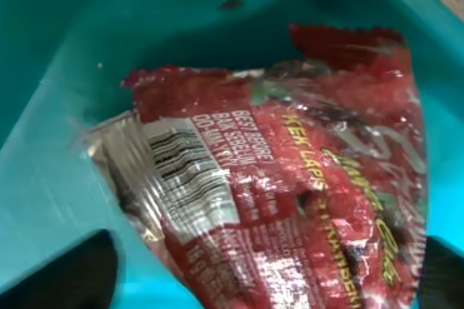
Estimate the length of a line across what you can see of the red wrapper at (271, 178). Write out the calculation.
True span ≈ 5.2 cm
Opposite edges: (148, 177), (426, 180)
Span in pixels = √((426 − 148)² + (180 − 177)²) = 278 px
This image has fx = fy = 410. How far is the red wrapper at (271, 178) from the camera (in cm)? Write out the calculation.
Distance from the camera = focal length × true span / span in pixels = 410 × 5.2 / 278 = 7.7 cm
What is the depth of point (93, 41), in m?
0.084
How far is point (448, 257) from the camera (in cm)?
8.3
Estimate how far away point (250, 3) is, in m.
0.083
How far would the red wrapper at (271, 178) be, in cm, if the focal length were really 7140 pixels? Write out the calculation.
Distance from the camera = focal length × true span / span in pixels = 7140 × 5.2 / 278 = 133.6 cm
